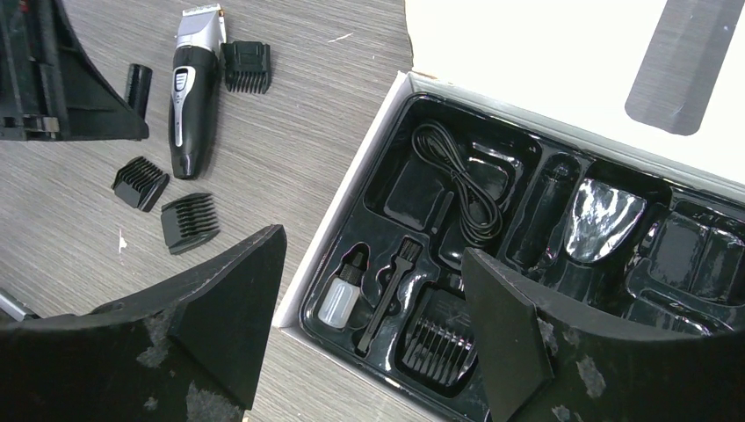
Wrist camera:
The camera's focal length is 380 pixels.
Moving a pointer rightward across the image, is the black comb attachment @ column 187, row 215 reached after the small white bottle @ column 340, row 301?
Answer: no
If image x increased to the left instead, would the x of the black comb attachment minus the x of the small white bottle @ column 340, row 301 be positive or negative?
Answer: positive
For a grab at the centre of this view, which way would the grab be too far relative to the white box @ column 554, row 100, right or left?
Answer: left
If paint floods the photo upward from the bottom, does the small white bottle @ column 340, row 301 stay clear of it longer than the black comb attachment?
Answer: no
